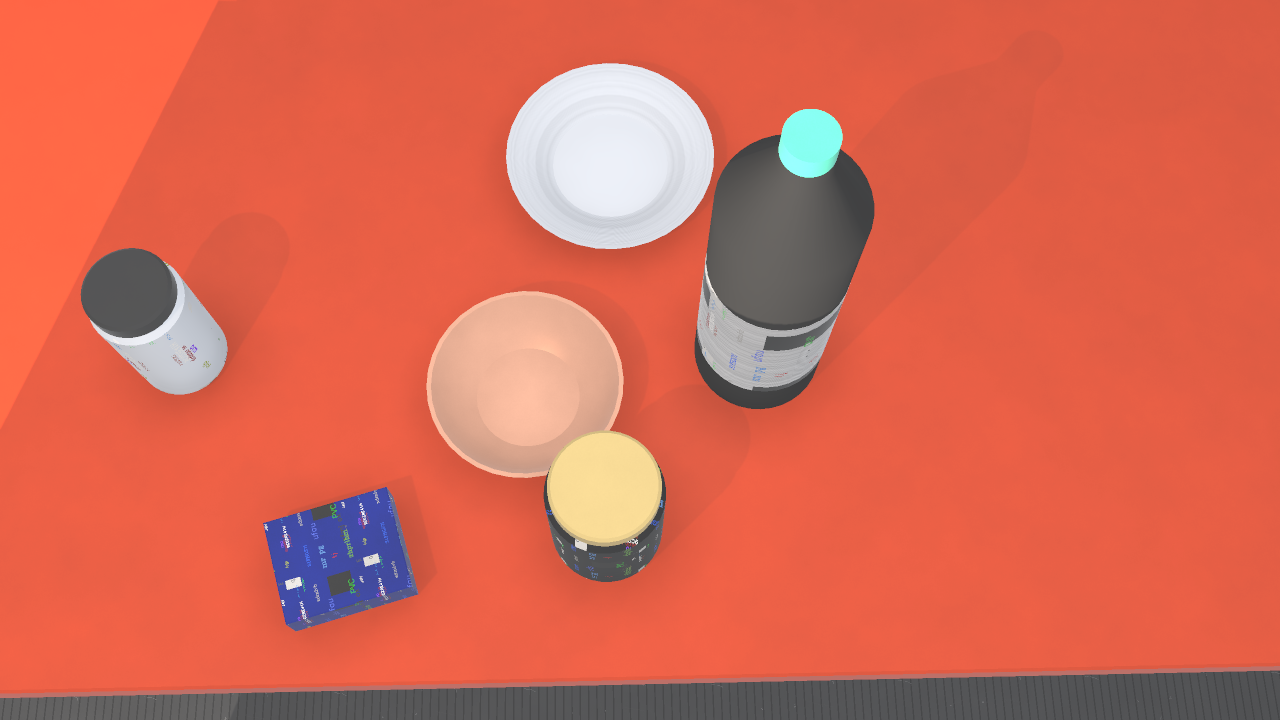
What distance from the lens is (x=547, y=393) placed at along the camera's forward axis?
3.147ft

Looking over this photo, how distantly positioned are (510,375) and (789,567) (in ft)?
0.762

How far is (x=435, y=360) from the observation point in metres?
0.933

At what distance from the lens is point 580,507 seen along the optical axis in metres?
0.815

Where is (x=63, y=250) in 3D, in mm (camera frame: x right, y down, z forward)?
(-415, -79, 996)

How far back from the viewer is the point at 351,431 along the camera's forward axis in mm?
953

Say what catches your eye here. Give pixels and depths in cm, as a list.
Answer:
- box (340,559): 89.3 cm
- bottle (779,261): 73.5 cm

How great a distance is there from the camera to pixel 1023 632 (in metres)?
0.911

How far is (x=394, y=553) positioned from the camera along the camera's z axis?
0.894 metres

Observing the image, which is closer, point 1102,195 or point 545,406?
point 545,406

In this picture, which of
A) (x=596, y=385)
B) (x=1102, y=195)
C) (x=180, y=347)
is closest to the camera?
(x=180, y=347)

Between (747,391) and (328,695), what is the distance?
93.8 centimetres

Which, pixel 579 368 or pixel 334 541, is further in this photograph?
pixel 579 368

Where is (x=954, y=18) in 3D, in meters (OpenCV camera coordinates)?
(0.243, -0.263, 1.067)

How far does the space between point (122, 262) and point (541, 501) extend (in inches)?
12.16

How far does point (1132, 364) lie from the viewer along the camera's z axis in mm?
974

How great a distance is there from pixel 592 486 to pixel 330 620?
218 mm

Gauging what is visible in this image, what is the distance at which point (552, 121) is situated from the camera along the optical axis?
3.356 feet
